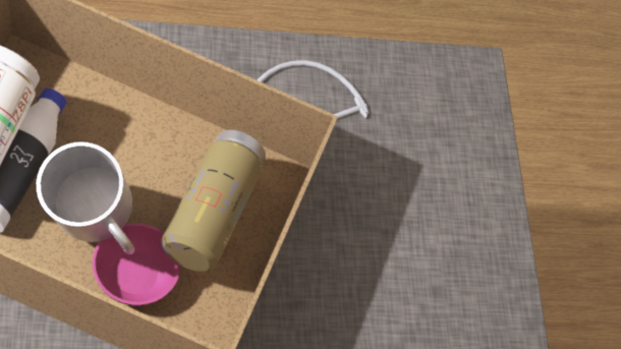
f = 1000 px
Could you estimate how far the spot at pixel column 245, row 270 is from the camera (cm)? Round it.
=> 112
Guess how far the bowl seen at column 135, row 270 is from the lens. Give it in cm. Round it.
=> 109
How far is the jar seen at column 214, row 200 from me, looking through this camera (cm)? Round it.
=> 105
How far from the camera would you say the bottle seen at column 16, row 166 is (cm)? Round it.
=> 106
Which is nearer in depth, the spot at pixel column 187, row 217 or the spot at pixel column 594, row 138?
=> spot at pixel column 187, row 217
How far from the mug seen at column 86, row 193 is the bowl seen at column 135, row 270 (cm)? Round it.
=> 10
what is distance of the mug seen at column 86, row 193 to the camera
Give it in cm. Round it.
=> 107
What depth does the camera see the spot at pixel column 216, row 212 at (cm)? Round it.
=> 104
